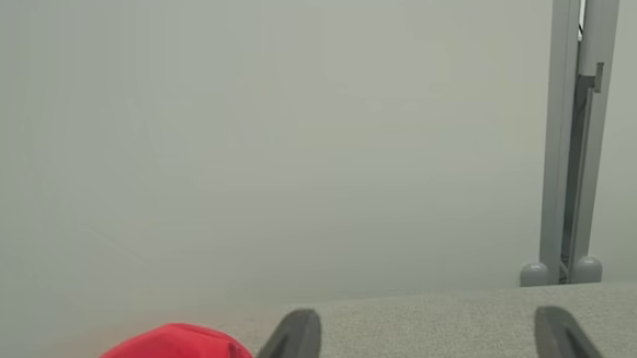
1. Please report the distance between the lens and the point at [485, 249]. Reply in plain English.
The point at [485, 249] sits about 71.7 cm away.
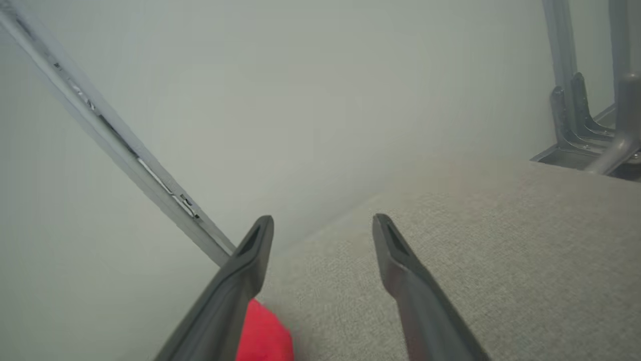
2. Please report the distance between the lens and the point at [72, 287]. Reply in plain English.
The point at [72, 287] sits about 63.1 cm away.
